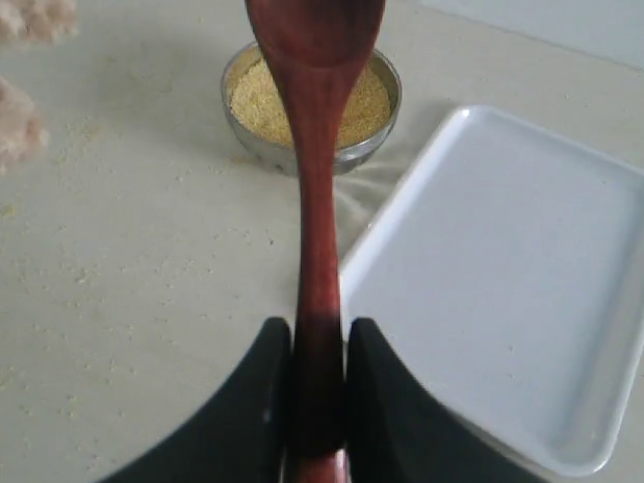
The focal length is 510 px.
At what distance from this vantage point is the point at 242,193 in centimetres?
41.0

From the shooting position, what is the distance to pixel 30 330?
0.341 m

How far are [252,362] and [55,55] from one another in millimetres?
510

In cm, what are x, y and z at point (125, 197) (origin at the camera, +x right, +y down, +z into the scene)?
(-15.4, -3.5, 40.3)

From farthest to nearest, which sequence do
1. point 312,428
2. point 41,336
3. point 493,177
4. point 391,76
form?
1. point 493,177
2. point 391,76
3. point 41,336
4. point 312,428

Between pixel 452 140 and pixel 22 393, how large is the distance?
1.221ft

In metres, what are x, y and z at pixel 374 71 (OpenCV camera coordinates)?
(0.043, -0.141, 0.420)

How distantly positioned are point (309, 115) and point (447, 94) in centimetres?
40.3

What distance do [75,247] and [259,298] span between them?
0.141m

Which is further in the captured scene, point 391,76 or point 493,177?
point 493,177

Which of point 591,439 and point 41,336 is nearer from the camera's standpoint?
point 591,439

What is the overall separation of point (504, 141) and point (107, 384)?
0.366 metres

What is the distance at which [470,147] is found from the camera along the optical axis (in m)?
0.447

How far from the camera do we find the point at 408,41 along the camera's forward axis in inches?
20.81

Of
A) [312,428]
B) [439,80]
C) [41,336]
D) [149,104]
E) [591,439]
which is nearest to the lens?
[312,428]

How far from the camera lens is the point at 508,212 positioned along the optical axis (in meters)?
0.410

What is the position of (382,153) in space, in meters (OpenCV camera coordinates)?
(0.052, -0.076, 0.441)

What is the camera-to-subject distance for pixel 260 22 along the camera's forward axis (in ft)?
0.412

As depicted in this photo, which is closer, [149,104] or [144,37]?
[149,104]

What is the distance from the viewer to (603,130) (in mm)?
468

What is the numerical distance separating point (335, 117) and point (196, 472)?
0.083m

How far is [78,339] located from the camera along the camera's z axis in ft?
1.113

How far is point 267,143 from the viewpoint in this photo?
1.158ft
